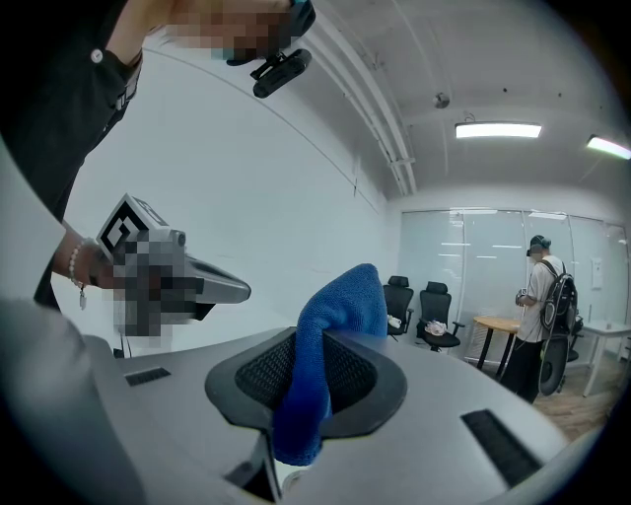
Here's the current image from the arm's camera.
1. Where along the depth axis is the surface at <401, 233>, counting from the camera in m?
2.44
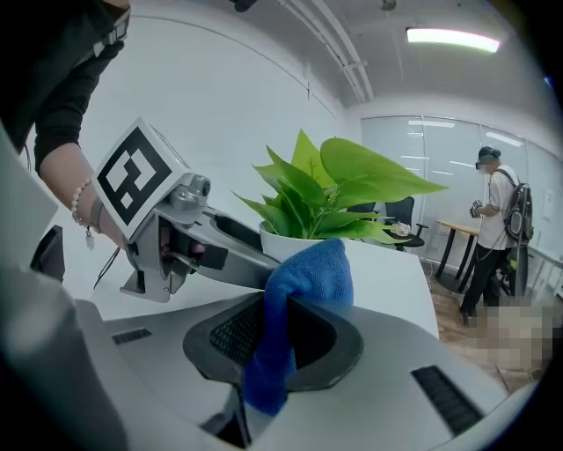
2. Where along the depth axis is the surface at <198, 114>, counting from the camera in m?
0.54
